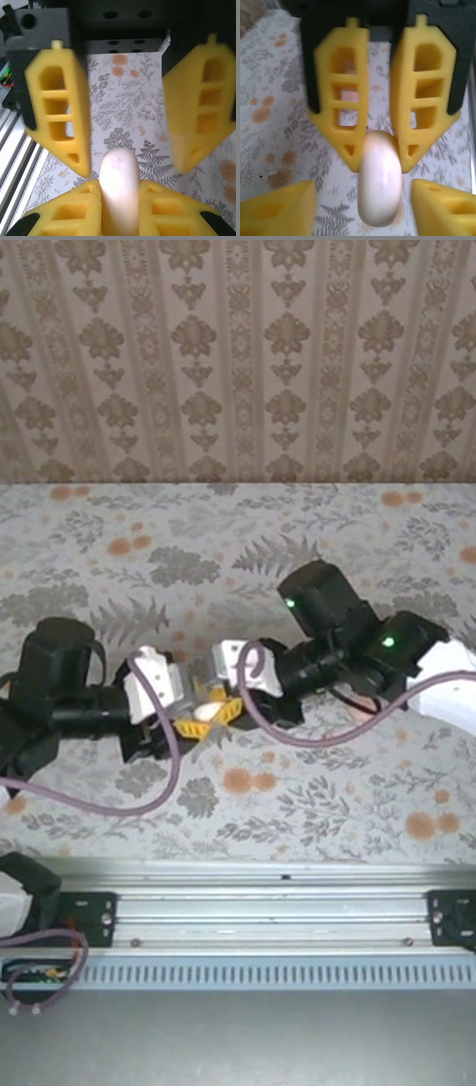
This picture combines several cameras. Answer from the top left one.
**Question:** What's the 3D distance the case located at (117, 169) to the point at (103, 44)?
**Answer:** 7.5 centimeters

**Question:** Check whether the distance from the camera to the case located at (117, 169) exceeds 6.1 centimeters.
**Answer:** yes

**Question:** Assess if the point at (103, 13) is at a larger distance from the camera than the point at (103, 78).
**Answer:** no

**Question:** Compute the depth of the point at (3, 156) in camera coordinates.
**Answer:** 31.5 centimeters

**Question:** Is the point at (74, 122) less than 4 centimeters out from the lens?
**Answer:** no

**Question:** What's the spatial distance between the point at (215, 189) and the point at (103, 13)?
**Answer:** 33.9 centimeters

